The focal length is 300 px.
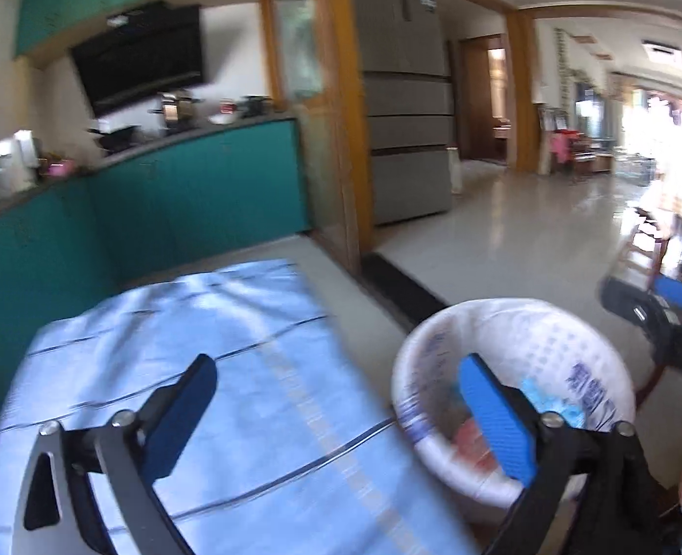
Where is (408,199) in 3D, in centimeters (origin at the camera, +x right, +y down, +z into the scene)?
(44.2, -51.2, 190.3)

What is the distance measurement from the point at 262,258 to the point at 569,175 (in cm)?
415.7

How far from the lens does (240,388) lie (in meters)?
0.273

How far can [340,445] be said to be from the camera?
214mm

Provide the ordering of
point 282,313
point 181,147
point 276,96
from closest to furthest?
point 282,313 < point 181,147 < point 276,96

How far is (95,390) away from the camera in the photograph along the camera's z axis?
25.5 cm

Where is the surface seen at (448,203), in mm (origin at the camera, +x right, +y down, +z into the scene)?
(790, -540, 2075)

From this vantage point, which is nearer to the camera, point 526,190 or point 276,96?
point 276,96

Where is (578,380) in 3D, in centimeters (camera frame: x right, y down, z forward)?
(31.9, 14.0, 29.3)

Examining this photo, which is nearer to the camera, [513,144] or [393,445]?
[393,445]

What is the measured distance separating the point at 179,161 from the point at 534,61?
169.39 inches

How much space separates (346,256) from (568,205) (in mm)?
2340

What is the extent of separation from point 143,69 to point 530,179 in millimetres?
4080

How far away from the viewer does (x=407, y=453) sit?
20.1 centimetres

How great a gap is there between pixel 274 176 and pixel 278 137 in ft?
0.778

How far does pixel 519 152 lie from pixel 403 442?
14.384ft

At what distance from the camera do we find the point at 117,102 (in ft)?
4.474

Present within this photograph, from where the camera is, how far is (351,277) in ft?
4.744

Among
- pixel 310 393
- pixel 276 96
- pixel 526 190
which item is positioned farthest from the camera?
pixel 526 190

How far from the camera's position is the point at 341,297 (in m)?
1.305

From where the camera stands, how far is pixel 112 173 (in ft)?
4.102

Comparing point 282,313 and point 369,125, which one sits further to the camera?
point 369,125

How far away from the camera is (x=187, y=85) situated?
1568 mm
